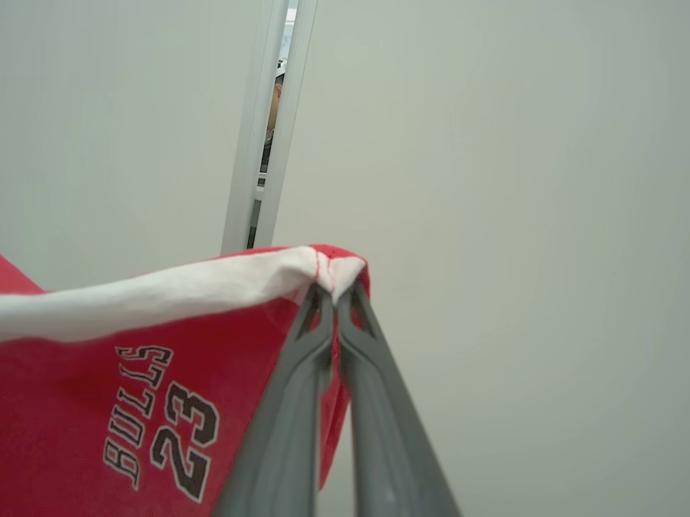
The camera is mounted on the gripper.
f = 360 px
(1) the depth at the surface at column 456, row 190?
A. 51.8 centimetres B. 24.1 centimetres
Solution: A.
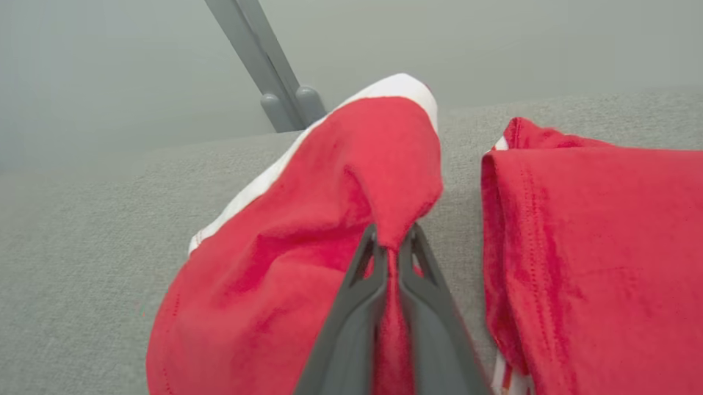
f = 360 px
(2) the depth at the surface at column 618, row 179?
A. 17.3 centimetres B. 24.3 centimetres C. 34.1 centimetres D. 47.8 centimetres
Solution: A.
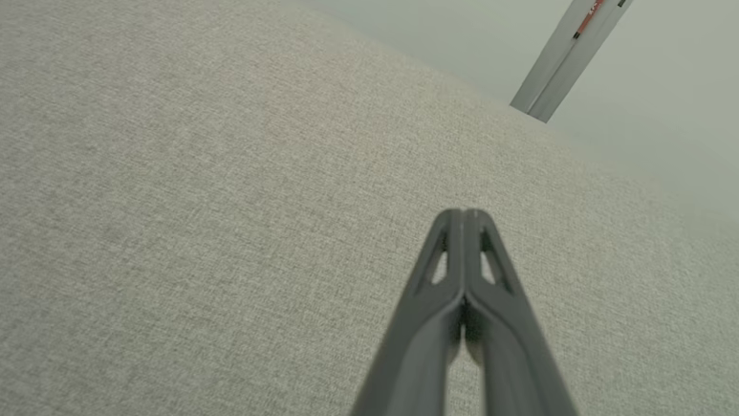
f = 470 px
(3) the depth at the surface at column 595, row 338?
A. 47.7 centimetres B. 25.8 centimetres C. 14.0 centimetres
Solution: B.
